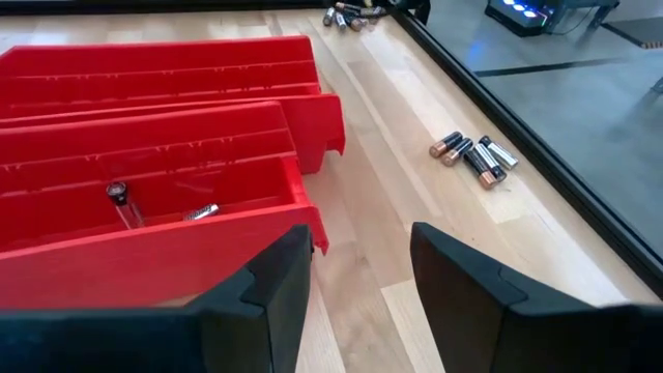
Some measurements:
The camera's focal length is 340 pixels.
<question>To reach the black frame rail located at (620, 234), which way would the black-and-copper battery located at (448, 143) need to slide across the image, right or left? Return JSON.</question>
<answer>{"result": "right"}</answer>
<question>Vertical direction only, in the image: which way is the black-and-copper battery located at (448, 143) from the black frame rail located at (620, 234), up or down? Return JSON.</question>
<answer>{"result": "up"}</answer>
